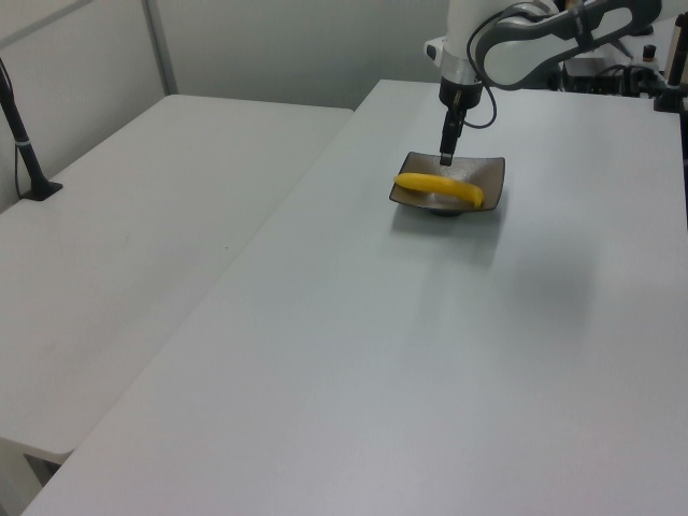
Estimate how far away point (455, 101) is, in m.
1.154
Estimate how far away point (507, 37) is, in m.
0.953
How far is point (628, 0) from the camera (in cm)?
86.9
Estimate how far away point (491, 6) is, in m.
1.021
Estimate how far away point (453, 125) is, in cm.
115.6
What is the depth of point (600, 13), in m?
0.889
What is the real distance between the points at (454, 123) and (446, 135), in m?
0.026
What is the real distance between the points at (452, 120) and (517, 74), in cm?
20.8
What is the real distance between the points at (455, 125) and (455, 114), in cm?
2.8
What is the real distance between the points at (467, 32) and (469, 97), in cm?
12.5
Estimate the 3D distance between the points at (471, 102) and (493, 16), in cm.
16.2
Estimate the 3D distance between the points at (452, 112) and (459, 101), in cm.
2.6
